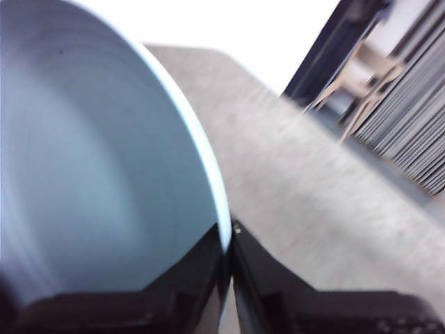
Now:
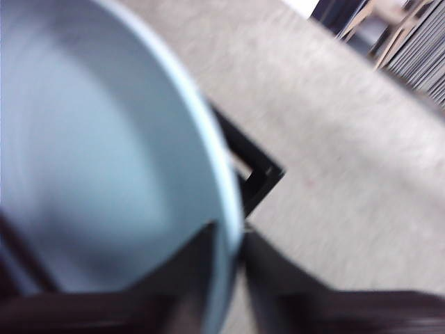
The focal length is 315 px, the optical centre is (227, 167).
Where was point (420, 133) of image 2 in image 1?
[382, 203]
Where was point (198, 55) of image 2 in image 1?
hidden
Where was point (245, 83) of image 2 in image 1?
[224, 155]
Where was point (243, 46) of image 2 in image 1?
[224, 121]
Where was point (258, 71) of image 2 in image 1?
[236, 144]
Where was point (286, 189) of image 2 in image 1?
hidden
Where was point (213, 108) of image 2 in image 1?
hidden
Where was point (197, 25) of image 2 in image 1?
hidden
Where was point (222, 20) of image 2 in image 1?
[205, 97]
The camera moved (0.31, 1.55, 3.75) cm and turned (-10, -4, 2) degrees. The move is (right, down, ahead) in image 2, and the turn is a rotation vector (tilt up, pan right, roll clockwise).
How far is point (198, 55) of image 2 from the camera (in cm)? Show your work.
Same point in image 1: hidden, so can't triangulate
Depth by eye: about 49.5 cm
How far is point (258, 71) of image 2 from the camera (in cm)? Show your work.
Same point in image 1: (236, 144)
Lens distortion: small
With the camera's turn undone = (236, 144) rotated by (10, 4, -2) degrees = (257, 86)
Parallax in y = 86 - 71 = 15 px
Pixels from centre = 86 - 167 = -81 px
Depth = (focal length * move down - pixels from centre * move ahead) / parallax = (315 * 1.55 - (-81) * 3.75) / 15 = (488.25 - (-303.75)) / 15 = 792 / 15 = 52.8 cm
